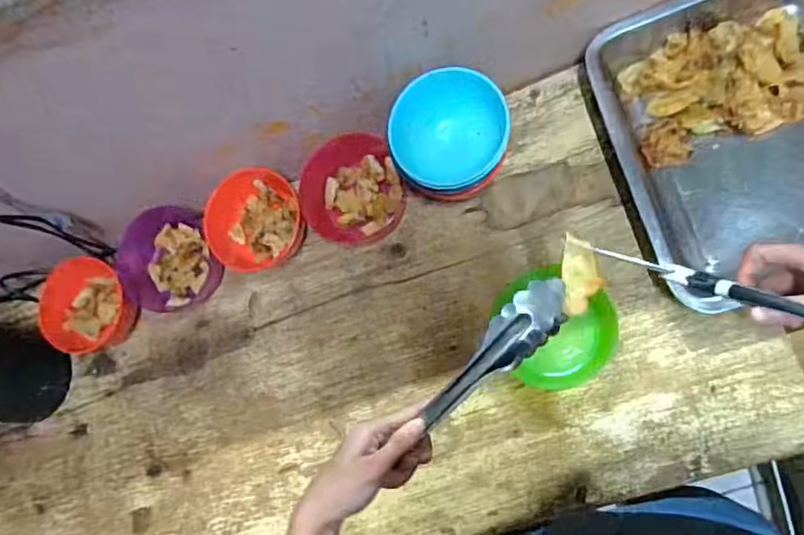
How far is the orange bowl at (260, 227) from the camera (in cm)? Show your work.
Edge pixels: (252, 168), (252, 273)
Physical size: about 11.7 cm
Size in pixels = 273 - 168 = 105 px
Focal length: about 580 px
Distance from the camera = focal length * physical size / size in pixels = 580 * 11.7 / 105 = 64.6 cm
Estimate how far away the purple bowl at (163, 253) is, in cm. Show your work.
Edge pixels: (147, 209), (188, 307)
Physical size: about 12.1 cm
Size in pixels = sqrt((188 - 147)^2 + (307 - 209)^2) = 106 px
Distance from the camera = focal length * physical size / size in pixels = 580 * 12.1 / 106 = 66.2 cm
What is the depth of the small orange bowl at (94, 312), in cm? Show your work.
Edge pixels: (37, 313), (139, 313)
Physical size: about 11.9 cm
Size in pixels = 139 - 37 = 102 px
Distance from the camera = focal length * physical size / size in pixels = 580 * 11.9 / 102 = 67.7 cm
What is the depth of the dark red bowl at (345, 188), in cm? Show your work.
Edge pixels: (353, 133), (353, 245)
Physical size: about 12.0 cm
Size in pixels = 245 - 133 = 112 px
Distance from the camera = focal length * physical size / size in pixels = 580 * 12.0 / 112 = 62.1 cm
